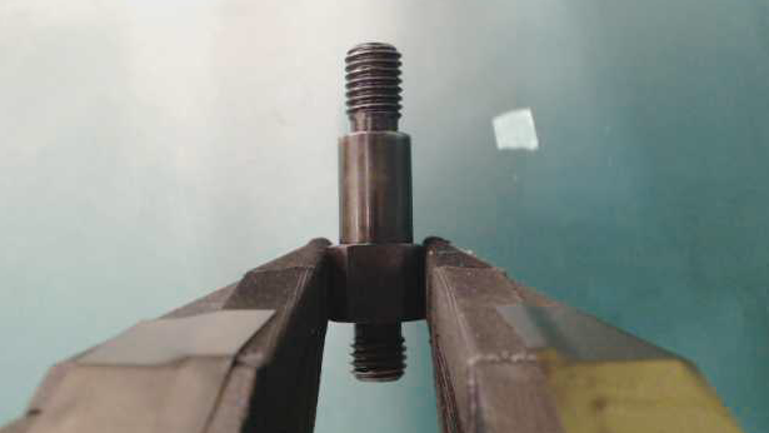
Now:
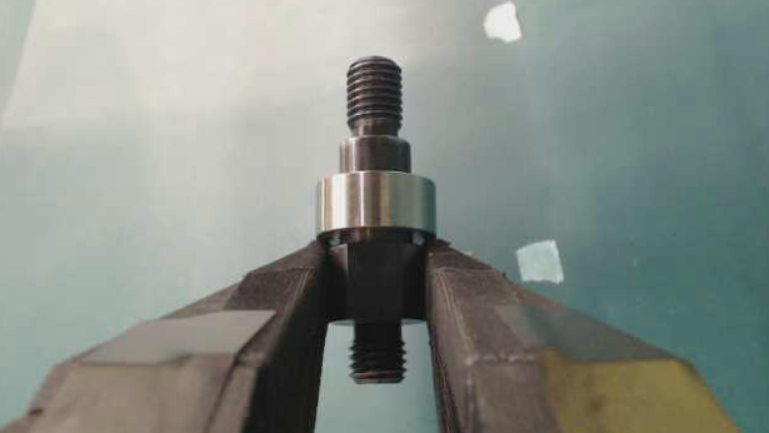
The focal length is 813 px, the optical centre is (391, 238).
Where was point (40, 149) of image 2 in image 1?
[23, 36]
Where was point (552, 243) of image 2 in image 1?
[527, 112]
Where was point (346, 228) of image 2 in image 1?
moved
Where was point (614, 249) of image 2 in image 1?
[587, 117]
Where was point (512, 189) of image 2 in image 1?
[488, 63]
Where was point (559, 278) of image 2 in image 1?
[533, 145]
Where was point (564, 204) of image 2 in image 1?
[539, 76]
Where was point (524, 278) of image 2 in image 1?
[500, 146]
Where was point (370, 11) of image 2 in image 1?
out of view
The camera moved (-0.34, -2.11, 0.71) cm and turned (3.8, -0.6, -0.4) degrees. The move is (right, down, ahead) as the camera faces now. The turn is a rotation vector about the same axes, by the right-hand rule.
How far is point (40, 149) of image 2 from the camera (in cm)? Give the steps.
Match in image 1: (23, 36)
Lens distortion: small
With the camera's turn undone = (23, 36) rotated by (-3.8, 0.6, 0.4) degrees = (40, 91)
Shift in y = 91 - 149 = -58 px
Pixels from centre = 91 - 238 = -147 px
Depth = (focal length * move down - pixels from centre * move ahead) / shift = (813 * (-2.11) - (-147) * 0.71) / (-58) = (-1715.43 - (-104.37)) / (-58) = -1611.06 / (-58) = 27.8 cm
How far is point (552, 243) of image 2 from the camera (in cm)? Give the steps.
Match in image 1: (527, 112)
Lens distortion: small
With the camera's turn undone = (527, 112) rotated by (-3.8, 0.6, 0.4) degrees = (535, 168)
Shift in y = 168 - 243 = -75 px
Pixels from centre = 168 - 238 = -70 px
Depth = (focal length * move down - pixels from centre * move ahead) / shift = (813 * (-2.11) - (-70) * 0.71) / (-75) = (-1715.43 - (-49.7)) / (-75) = -1665.73 / (-75) = 22.2 cm
